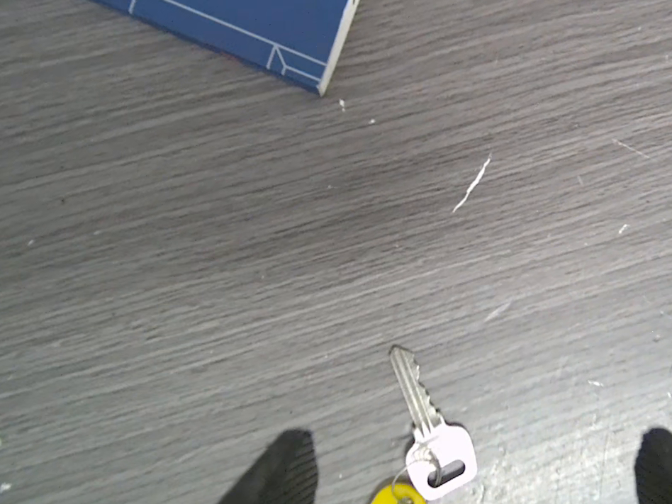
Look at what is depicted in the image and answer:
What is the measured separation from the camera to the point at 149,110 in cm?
19.3

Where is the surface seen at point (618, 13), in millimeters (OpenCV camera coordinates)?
(108, -86, 155)

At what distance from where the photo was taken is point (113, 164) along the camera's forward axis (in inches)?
7.75

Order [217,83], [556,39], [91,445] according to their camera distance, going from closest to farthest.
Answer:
[556,39], [217,83], [91,445]

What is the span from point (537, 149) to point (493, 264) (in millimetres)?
45

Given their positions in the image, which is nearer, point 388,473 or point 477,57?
point 477,57

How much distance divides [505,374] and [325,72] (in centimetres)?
12.4

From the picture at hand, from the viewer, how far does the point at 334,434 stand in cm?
19.1

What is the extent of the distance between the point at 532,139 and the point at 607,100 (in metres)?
0.033

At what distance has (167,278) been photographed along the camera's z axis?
19.7 centimetres

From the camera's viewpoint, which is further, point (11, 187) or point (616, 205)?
point (11, 187)

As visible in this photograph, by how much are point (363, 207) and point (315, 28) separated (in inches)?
2.43

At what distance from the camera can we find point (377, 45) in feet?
0.572

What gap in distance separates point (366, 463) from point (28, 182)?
0.153 meters

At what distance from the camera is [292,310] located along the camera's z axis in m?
0.190

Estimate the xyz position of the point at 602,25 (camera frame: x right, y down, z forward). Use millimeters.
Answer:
(102, -82, 156)

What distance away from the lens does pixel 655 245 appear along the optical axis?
6.32 inches

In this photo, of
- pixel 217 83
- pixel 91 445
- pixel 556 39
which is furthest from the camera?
pixel 91 445

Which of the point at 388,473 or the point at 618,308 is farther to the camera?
the point at 388,473

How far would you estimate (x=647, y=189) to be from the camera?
0.522ft

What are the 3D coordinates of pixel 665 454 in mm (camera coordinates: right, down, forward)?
(57, 34, 75)

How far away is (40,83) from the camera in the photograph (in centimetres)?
19.9
